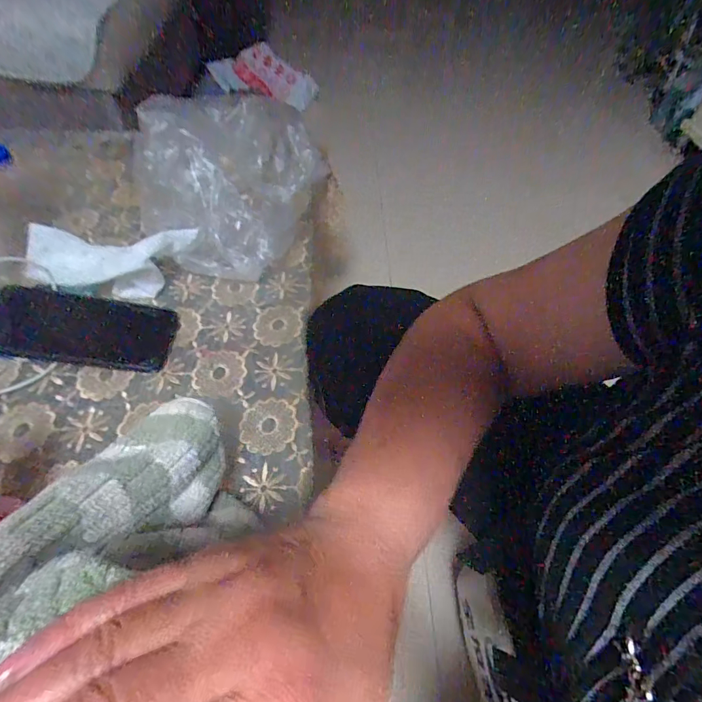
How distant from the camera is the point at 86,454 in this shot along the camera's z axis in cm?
35.5

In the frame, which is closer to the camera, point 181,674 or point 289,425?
point 181,674

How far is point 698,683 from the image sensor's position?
17.0 centimetres

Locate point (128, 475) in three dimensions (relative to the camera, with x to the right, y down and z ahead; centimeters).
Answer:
(-12.5, 7.0, 23.0)

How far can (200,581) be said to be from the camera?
146 mm

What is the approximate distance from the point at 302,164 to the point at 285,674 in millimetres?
497

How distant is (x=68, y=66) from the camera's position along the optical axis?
1100mm

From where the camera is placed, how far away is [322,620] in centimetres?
14.1

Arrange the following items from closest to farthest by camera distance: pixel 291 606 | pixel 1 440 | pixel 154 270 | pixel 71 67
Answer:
pixel 291 606 → pixel 1 440 → pixel 154 270 → pixel 71 67

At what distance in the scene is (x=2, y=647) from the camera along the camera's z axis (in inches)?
5.33

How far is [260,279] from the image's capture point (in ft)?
1.564

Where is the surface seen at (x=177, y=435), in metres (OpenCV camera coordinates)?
(-0.116, 0.057, 0.274)

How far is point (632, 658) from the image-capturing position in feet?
0.635

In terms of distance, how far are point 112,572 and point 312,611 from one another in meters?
0.084

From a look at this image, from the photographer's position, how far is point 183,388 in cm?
39.6

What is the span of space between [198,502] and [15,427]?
0.215 metres

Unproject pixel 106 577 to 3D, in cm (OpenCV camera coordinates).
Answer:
(-9.5, 8.8, 16.0)

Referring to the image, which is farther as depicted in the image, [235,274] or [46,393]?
[235,274]

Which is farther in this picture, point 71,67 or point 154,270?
point 71,67

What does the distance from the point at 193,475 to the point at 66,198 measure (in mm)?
511

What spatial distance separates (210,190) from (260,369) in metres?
0.208

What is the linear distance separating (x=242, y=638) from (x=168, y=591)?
0.110ft

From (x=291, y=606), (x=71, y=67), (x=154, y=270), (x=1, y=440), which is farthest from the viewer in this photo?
(x=71, y=67)
